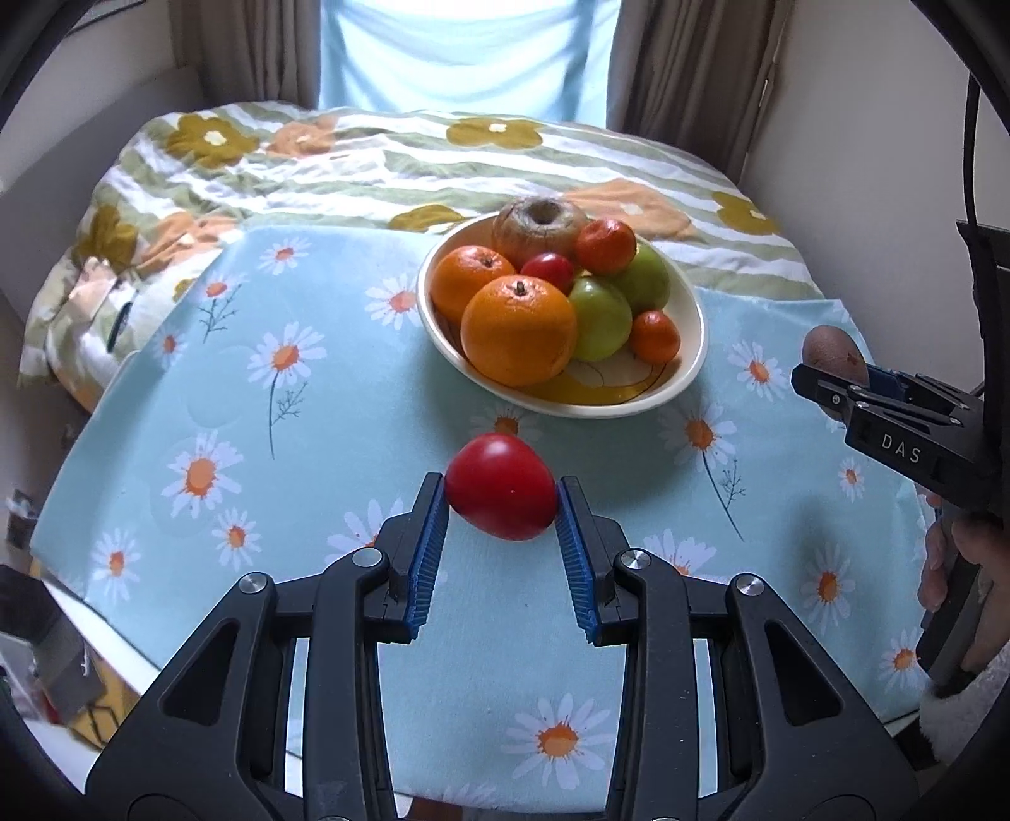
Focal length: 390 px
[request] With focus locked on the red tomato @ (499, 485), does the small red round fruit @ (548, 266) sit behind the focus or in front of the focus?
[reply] behind the focus
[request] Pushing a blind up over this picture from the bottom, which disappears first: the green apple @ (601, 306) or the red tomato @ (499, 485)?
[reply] the red tomato
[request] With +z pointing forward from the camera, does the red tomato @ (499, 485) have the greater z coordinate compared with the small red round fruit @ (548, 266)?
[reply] no
